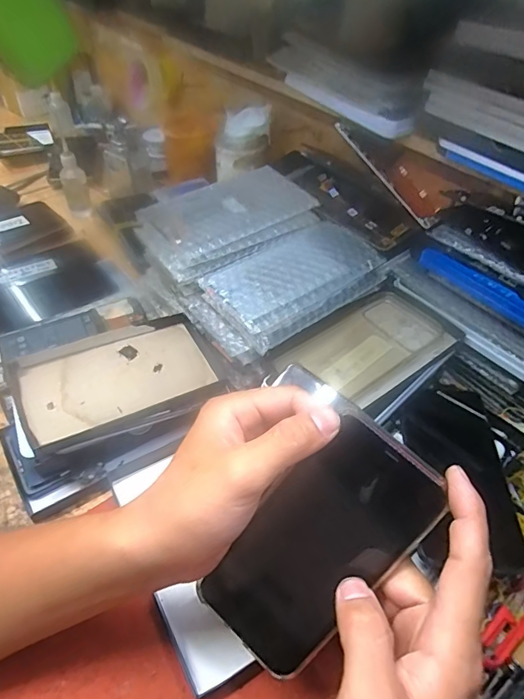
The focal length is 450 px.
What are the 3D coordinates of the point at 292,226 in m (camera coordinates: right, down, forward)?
(0.032, -0.127, 0.470)

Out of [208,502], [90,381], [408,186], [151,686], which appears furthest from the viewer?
[408,186]

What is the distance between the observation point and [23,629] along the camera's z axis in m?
0.251

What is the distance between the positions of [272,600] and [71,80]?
0.986 meters

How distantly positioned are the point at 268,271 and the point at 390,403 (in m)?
0.163

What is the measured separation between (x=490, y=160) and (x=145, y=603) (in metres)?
0.430

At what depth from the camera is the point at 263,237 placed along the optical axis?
0.454m

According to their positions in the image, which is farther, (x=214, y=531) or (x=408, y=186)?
(x=408, y=186)

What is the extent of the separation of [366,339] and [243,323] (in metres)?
0.128

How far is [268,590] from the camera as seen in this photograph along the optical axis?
0.260 metres

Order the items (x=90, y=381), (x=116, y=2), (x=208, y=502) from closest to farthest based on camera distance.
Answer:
(x=208, y=502)
(x=90, y=381)
(x=116, y=2)

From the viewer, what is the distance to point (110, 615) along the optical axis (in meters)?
0.310

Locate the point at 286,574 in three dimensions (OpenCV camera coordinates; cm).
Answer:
(1.4, 12.8, 25.6)

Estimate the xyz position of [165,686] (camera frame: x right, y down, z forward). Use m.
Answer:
(-0.062, 0.216, 0.287)

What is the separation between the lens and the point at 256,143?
62.5cm

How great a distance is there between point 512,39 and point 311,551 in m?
0.366

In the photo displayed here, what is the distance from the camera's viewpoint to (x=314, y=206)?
1.581ft

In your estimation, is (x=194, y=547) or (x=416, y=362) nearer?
(x=194, y=547)

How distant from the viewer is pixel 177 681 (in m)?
0.289

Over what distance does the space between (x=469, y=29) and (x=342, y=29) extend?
0.138 metres

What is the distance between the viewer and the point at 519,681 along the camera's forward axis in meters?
0.291

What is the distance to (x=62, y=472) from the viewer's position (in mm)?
373

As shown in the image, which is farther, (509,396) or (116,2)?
(116,2)
